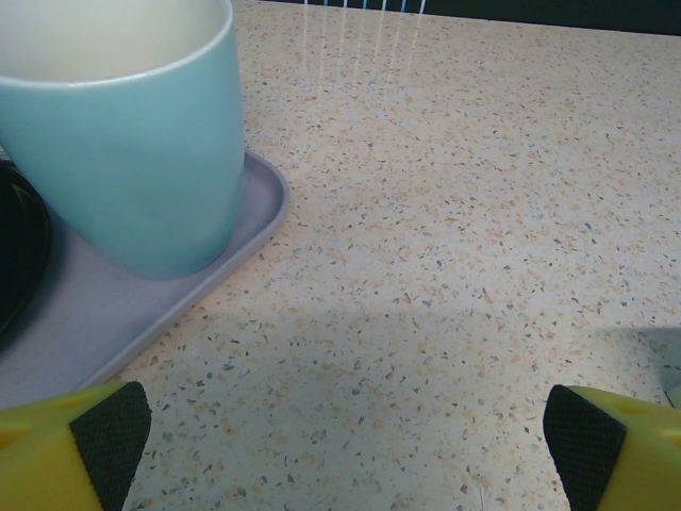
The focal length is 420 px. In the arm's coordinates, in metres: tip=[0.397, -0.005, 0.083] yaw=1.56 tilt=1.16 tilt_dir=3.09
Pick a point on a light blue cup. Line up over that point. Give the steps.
Light blue cup: pixel (128, 128)
Where the gripper would land: (325, 476)
Error right in the picture: about -0.065 m
Error up in the picture: about 0.068 m
Picture right, in the arm's axes = (cos(yaw), sin(yaw)) = (cos(1.56), sin(1.56)) = (0.011, 1.000)
Picture up, in the arm's axes = (-sin(yaw), cos(yaw)) = (-1.000, 0.011)
Move = error right * picture right + error up * picture up = -0.065 * (0.011, 1.000) + 0.068 * (-1.000, 0.011) = (-0.069, -0.064) m
New position = tip + move = (0.397, -0.005) + (-0.069, -0.064) = (0.328, -0.069) m
Length of the move = sqrt((-0.069)^2 + (-0.064)^2) = 0.094 m
Lined up already (within 0.02 m)? 0.094 >= 0.02, so no
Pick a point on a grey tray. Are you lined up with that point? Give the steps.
Grey tray: pixel (229, 266)
Where the gripper would land: (325, 476)
Error right in the picture: about -0.047 m
Error up in the picture: about 0.079 m
Picture right, in the arm's axes = (cos(yaw), sin(yaw)) = (cos(1.56), sin(1.56)) = (0.011, 1.000)
Picture up, in the arm's axes = (-sin(yaw), cos(yaw)) = (-1.000, 0.011)
Move = error right * picture right + error up * picture up = -0.047 * (0.011, 1.000) + 0.079 * (-1.000, 0.011) = (-0.080, -0.046) m
New position = tip + move = (0.397, -0.005) + (-0.080, -0.046) = (0.317, -0.051) m
Length of the move = sqrt((-0.080)^2 + (-0.046)^2) = 0.092 m
Lined up (within 0.02 m)? 0.092 >= 0.02, so no
